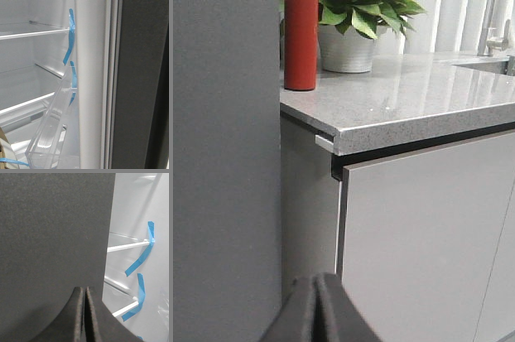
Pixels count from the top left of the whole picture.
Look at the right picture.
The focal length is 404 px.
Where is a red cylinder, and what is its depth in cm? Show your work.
Pixel: (301, 41)
Edges: (285, 45), (317, 45)
Span in the image = 317 - 285 = 32 px
True span ≈ 6.6 cm
Depth = focal length * true span / span in the image = 404 * 6.6 / 32 = 83.3 cm
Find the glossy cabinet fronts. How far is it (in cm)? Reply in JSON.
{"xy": [421, 249], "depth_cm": 84.9}
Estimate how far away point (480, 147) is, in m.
0.817
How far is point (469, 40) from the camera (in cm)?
163.7
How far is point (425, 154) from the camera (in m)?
0.727
